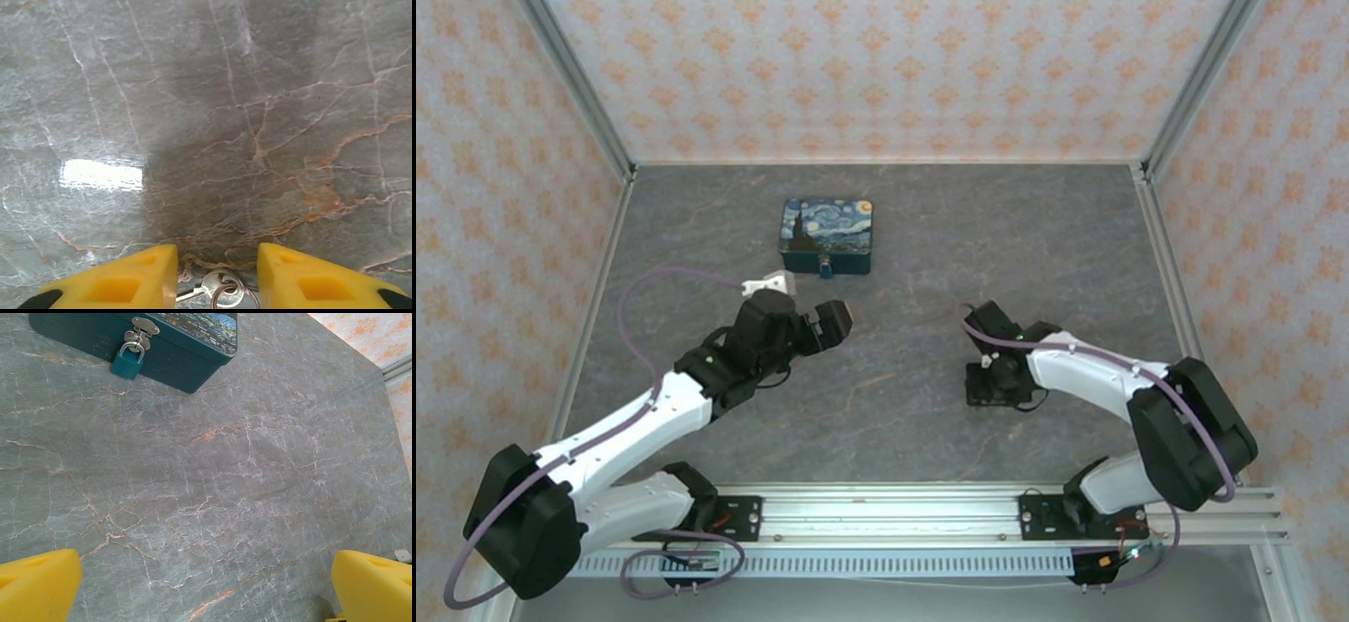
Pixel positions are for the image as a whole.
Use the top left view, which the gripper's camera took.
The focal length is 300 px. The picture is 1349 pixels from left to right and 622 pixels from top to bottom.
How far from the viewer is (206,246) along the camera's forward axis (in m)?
0.094

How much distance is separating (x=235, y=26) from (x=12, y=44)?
6.1 cm

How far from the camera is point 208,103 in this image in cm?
7.9

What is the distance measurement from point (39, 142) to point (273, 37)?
0.241ft

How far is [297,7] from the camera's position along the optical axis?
0.068 metres

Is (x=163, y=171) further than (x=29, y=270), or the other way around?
(x=29, y=270)

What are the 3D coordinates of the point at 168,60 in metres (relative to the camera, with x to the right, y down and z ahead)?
(-0.009, -0.024, 0.076)

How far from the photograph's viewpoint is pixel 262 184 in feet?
0.277

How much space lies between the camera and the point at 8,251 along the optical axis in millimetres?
107

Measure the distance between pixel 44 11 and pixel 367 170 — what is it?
9.5 cm

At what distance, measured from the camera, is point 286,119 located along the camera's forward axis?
7.7cm

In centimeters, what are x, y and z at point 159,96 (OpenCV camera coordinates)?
(-1.3, -1.6, 8.0)

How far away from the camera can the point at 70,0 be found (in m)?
0.075

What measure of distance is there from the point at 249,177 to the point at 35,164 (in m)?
0.066

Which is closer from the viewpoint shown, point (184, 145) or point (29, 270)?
point (184, 145)

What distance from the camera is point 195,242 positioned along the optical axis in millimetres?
94

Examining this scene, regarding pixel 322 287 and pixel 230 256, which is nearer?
pixel 322 287
